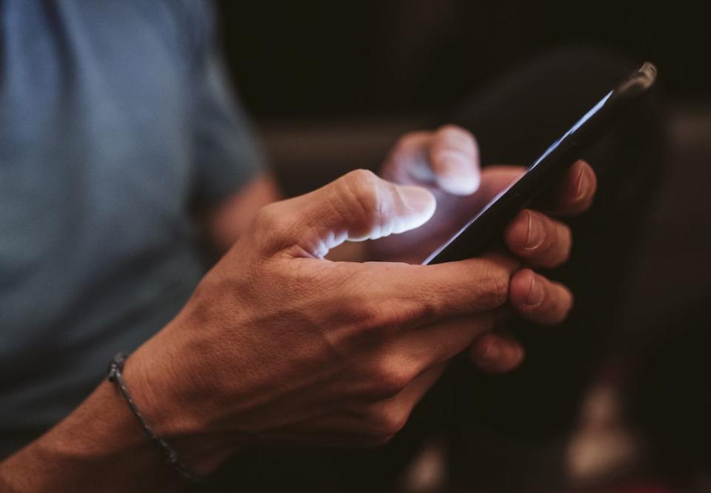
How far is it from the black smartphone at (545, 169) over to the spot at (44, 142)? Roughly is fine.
It comes to 10 in.
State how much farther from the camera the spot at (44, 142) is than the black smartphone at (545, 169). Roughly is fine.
Just about 4 in.
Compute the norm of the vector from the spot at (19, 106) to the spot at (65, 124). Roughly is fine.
Around 1 in.
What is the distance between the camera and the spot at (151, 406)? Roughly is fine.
The camera is 12 in from the spot at (151, 406).
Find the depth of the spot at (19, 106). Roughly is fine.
Roughly 15 in from the viewpoint.
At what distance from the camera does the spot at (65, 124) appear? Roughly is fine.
That's 16 in.
